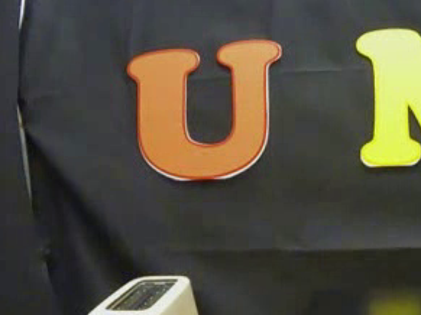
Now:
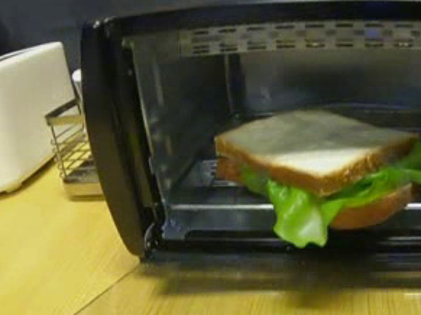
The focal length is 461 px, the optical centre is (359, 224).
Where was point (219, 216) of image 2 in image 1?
out of view
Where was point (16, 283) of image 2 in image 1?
out of view
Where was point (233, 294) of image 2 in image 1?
out of view
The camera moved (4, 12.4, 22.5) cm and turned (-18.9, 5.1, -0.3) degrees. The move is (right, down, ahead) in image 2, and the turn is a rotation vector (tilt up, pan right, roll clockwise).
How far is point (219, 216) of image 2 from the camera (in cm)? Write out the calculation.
In image 1: out of view, so can't triangulate
Estimated depth ≈ 29.1 cm
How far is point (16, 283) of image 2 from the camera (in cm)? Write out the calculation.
In image 1: out of view, so can't triangulate
Estimated depth ≈ 27.6 cm
